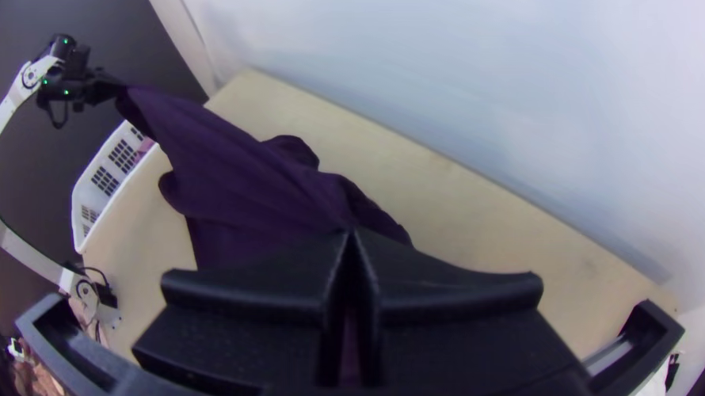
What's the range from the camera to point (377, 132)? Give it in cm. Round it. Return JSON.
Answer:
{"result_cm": 47}
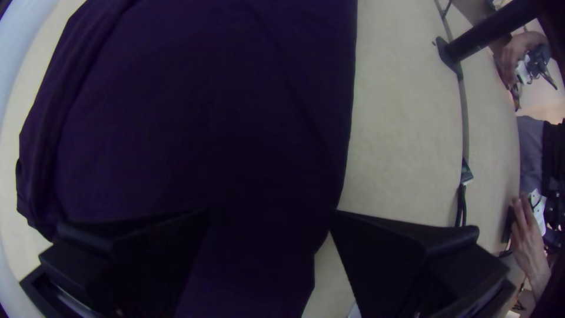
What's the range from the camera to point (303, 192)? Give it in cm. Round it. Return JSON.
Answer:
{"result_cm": 13}
